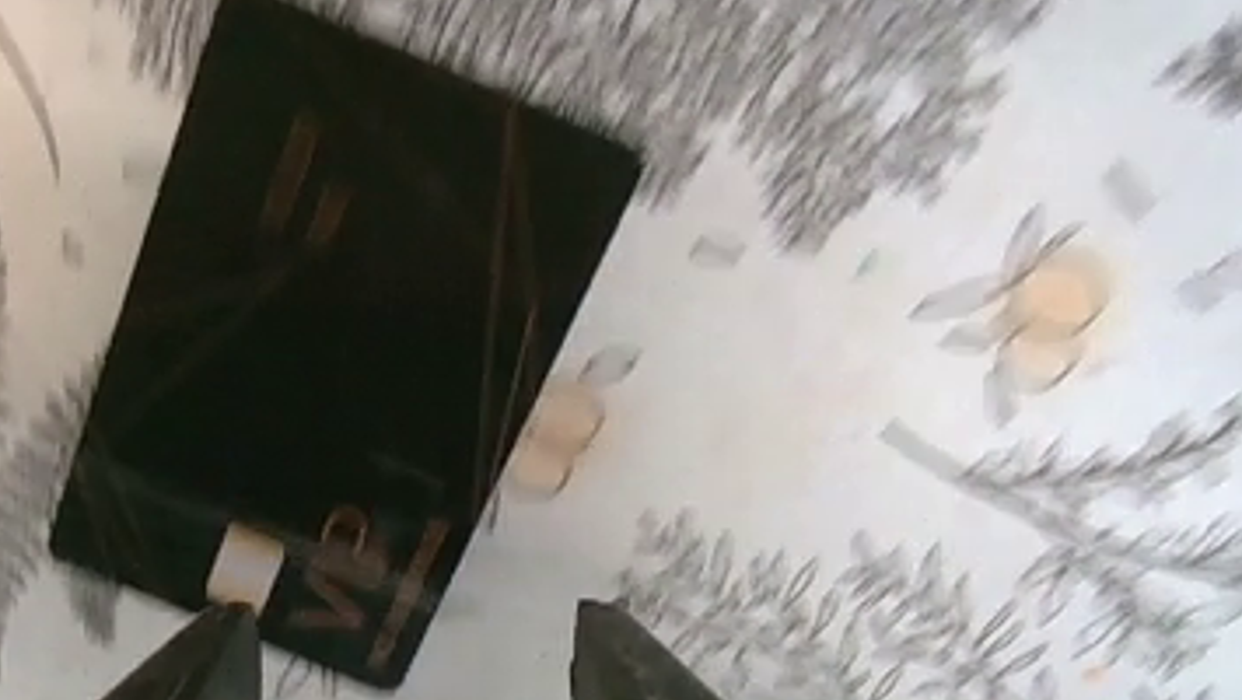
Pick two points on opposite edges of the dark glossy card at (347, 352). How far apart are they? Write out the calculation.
Actual span ≈ 5.3 cm
Edge pixels: (136, 265), (518, 423)
Span in pixels = √((518 − 136)² + (423 − 265)²) = 413 px
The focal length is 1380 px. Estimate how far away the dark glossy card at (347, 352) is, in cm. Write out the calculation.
Depth = focal length × actual span / span in pixels = 1380 × 5.3 / 413 = 17.7 cm
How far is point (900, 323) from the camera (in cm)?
16.7
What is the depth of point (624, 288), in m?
0.170
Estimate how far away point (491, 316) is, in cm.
17.3
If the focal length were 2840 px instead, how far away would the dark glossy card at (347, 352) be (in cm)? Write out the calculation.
Depth = focal length × actual span / span in pixels = 2840 × 5.3 / 413 = 36.4 cm
